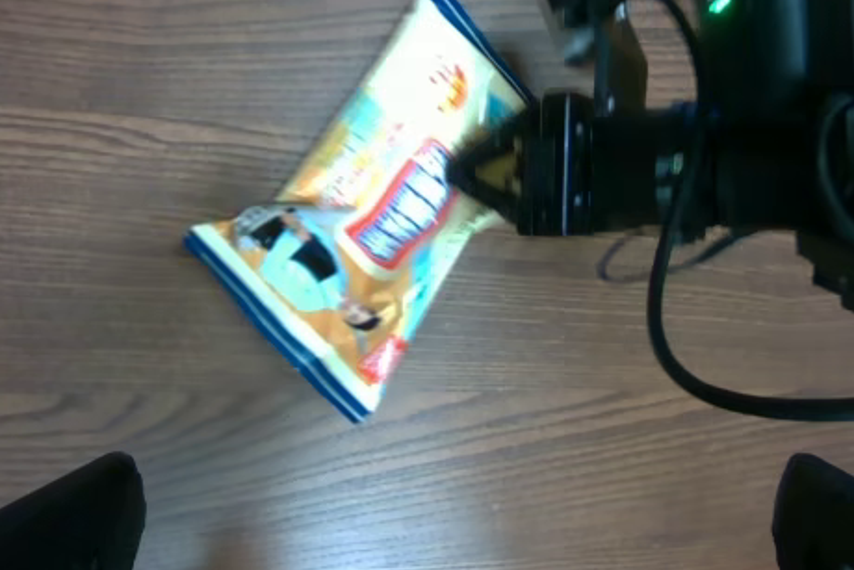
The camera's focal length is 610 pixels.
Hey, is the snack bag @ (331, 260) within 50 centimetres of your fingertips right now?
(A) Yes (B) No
(A) Yes
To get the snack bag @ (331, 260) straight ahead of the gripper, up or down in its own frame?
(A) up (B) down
(B) down
